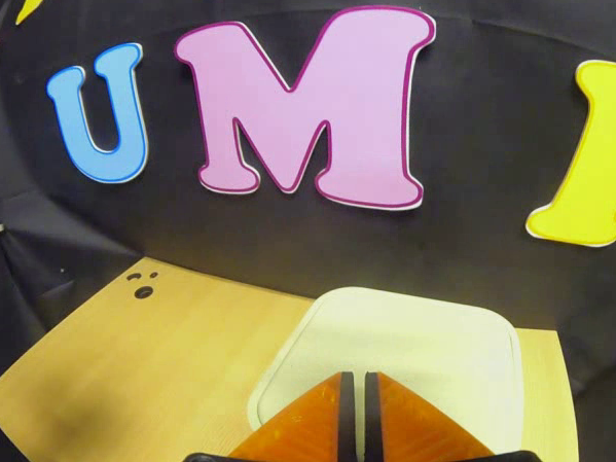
extra camera distance the spot at pixel (438, 212) compared to the spot at pixel (249, 9) (inches) = 4.1
further back: the spot at pixel (171, 203) or the spot at pixel (267, 134) = spot at pixel (171, 203)
the spot at pixel (439, 86) distance from viewpoint (inches) = 12.8
the spot at pixel (249, 9) / the spot at pixel (103, 125) distance (inches) = 14.6
depth order the spot at pixel (103, 125) vs the spot at pixel (397, 37) - farther = spot at pixel (103, 125)
the spot at pixel (267, 134) ↔ the spot at pixel (438, 212) distance (inches) = 10.6
